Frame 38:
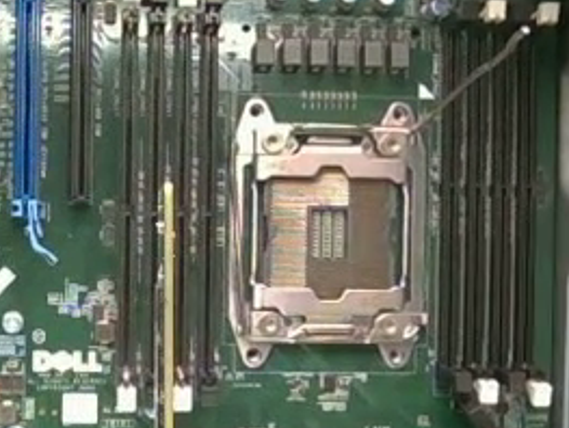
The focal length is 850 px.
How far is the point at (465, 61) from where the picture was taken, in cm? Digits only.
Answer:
35.4
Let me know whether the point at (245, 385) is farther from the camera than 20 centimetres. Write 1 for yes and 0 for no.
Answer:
1
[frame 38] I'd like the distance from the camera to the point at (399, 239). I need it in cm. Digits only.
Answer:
34.4
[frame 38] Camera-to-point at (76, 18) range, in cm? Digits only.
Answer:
32.1
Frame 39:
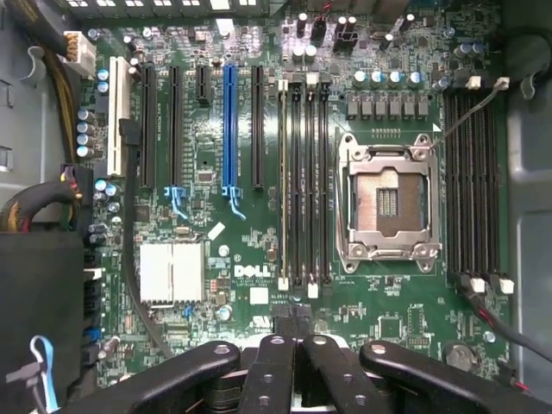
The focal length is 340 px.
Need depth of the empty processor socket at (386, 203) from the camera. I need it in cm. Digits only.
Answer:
25.0
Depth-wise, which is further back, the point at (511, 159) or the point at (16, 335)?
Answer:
point at (511, 159)
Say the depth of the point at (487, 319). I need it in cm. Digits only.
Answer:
22.1
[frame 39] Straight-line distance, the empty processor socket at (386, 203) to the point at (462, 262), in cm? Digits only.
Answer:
7.0
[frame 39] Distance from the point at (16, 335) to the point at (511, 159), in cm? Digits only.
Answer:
33.4
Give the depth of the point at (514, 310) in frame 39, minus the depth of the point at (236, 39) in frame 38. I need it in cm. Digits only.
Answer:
-9.0
